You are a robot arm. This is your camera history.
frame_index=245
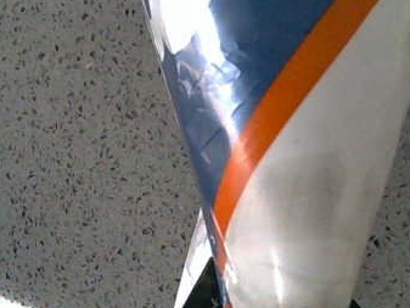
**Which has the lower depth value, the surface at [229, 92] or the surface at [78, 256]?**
the surface at [229, 92]

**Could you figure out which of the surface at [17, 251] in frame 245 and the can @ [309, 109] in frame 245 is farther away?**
the surface at [17, 251] in frame 245

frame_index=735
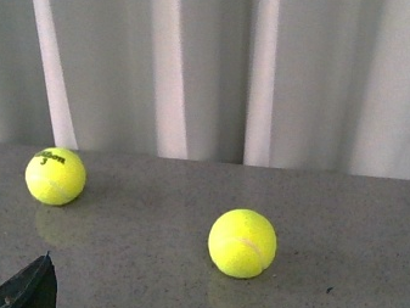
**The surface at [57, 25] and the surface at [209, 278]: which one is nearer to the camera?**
the surface at [209, 278]

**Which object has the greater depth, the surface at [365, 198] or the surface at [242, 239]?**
the surface at [365, 198]

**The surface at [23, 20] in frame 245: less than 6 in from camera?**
no

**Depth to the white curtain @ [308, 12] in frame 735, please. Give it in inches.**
approx. 22.5 in

